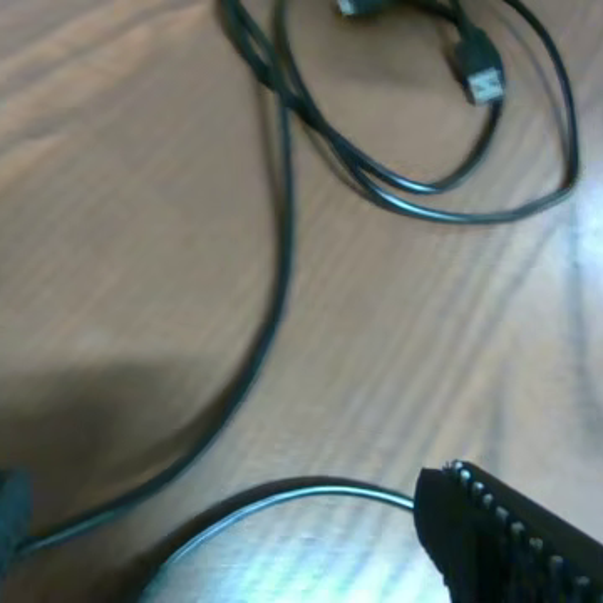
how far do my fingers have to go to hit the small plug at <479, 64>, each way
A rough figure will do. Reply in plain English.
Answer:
5in to the right, 2in up and 8in forward to reach the small plug at <479, 64>.
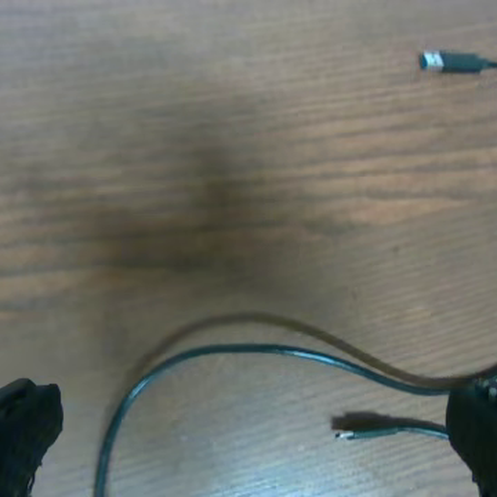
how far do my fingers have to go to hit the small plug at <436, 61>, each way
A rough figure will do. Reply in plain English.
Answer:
5in to the right, 2in up and 10in forward to reach the small plug at <436, 61>.
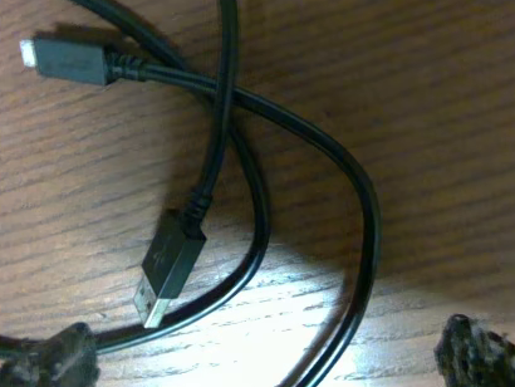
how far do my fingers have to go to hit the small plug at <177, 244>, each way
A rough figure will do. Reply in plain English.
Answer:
1in to the left, 1in up and 1in forward to reach the small plug at <177, 244>.
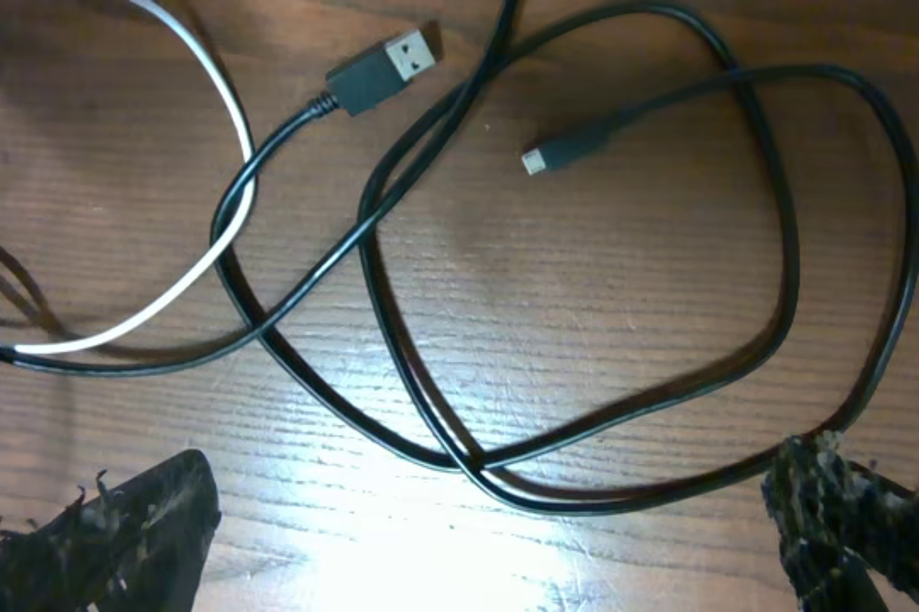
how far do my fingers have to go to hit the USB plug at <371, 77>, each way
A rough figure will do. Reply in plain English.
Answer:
1in to the left, 3in up and 5in forward to reach the USB plug at <371, 77>.
